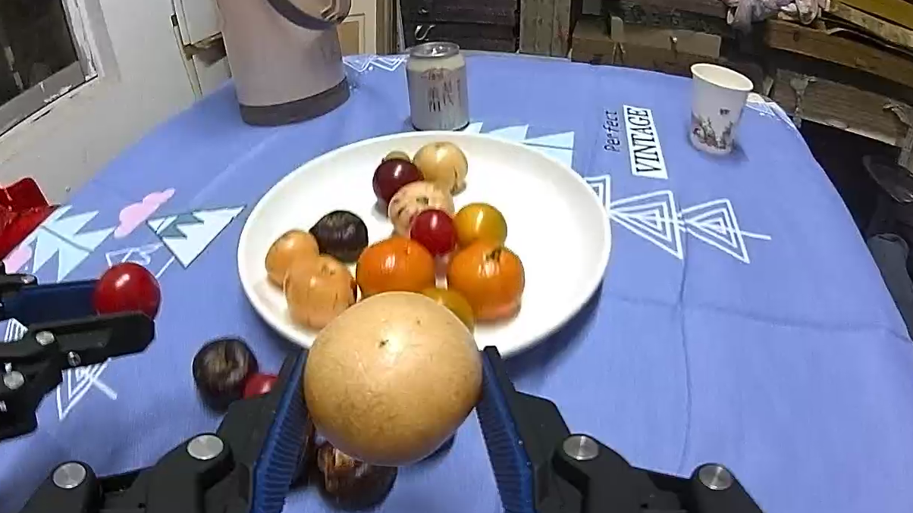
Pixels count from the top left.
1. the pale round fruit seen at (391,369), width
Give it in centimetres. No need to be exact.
4
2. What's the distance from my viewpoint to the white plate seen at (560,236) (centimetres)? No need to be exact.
32
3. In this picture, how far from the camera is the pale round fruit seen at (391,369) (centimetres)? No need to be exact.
10
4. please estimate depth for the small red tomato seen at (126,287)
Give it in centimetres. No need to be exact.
17
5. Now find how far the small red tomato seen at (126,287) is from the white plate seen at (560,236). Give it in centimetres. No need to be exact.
28
